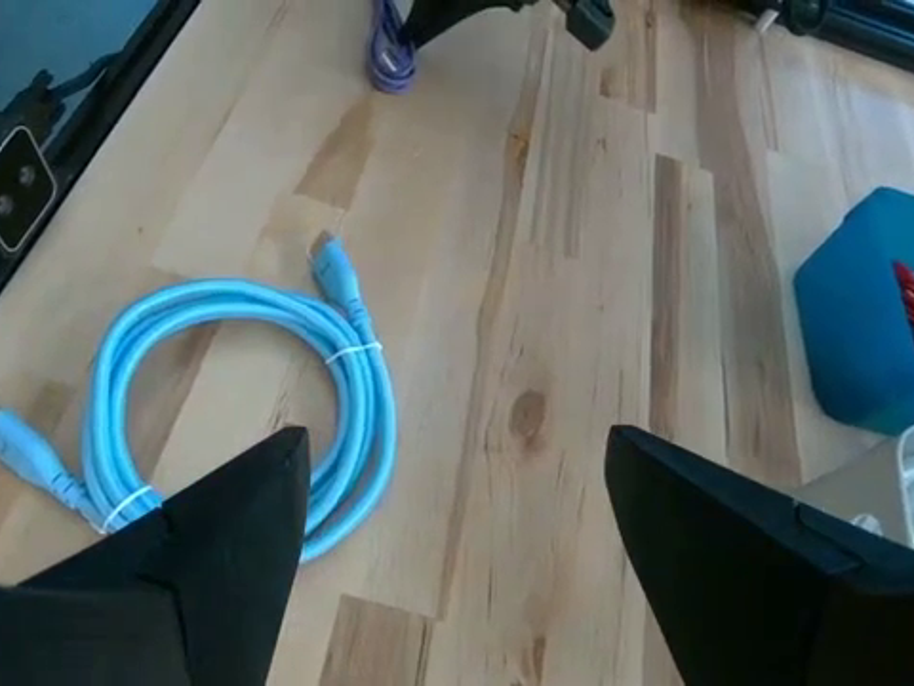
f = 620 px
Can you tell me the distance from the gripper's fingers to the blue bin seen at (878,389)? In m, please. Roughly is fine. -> 0.30 meters.
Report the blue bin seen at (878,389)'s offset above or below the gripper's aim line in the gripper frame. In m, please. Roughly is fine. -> 0.07 meters down.
